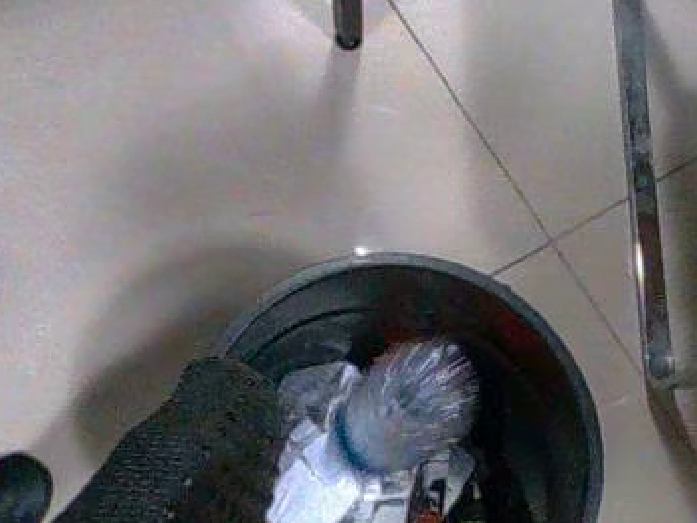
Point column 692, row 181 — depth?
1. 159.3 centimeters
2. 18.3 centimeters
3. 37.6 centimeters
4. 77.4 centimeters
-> 4
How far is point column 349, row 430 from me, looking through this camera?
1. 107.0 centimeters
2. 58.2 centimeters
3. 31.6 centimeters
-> 2
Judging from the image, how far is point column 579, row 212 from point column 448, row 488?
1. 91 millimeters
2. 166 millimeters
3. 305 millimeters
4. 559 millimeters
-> 3
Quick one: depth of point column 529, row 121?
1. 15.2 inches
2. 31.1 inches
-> 2
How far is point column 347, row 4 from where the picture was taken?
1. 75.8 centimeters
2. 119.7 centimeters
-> 1
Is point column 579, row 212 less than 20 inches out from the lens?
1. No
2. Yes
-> 1
